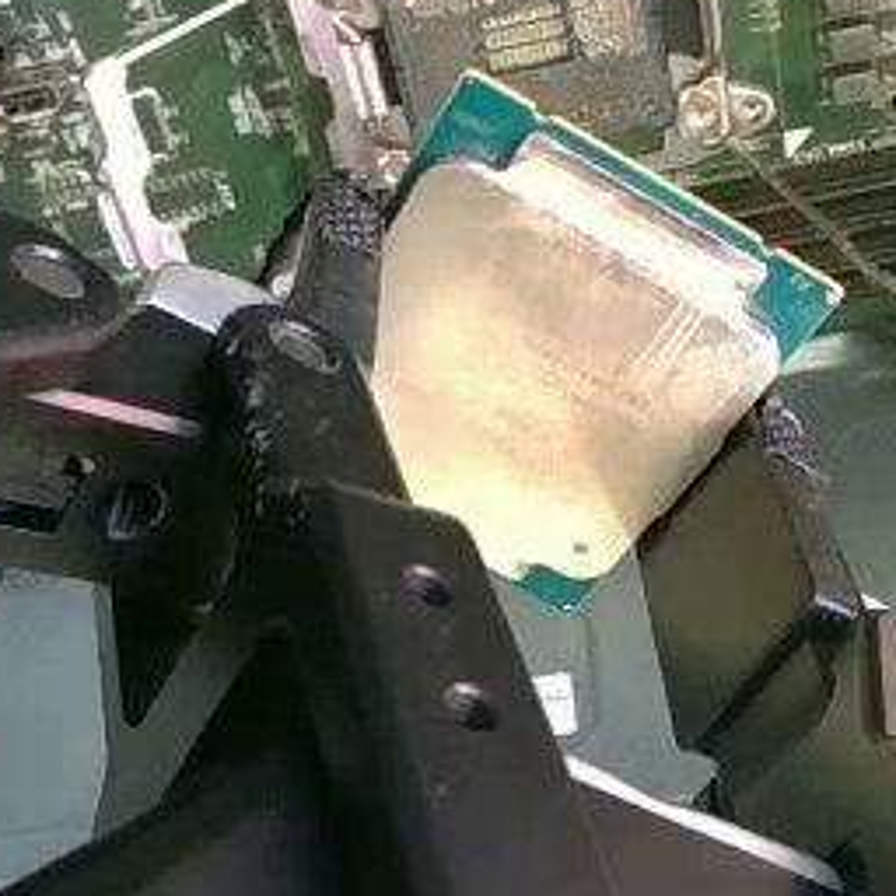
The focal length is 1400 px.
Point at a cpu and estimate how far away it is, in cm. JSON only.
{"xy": [572, 365], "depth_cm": 14.3}
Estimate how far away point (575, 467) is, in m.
0.15
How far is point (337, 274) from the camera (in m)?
0.13
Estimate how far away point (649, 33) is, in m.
0.30
